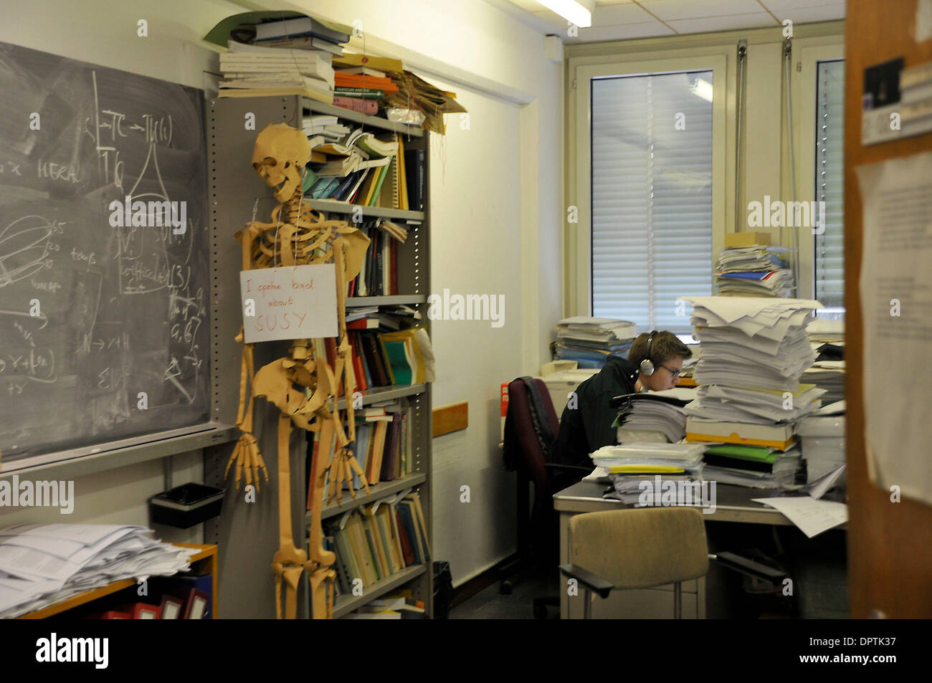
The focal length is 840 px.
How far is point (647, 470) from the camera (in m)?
2.680
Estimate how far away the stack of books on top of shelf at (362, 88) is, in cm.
292.2
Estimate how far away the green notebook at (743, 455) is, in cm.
275.2
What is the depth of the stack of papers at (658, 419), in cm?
295.5
